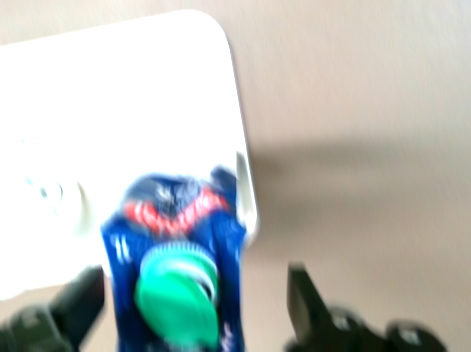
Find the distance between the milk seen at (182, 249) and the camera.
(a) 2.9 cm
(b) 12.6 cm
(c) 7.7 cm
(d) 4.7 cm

(b) 12.6 cm

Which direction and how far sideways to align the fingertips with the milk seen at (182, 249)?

Left 0.5 cm.

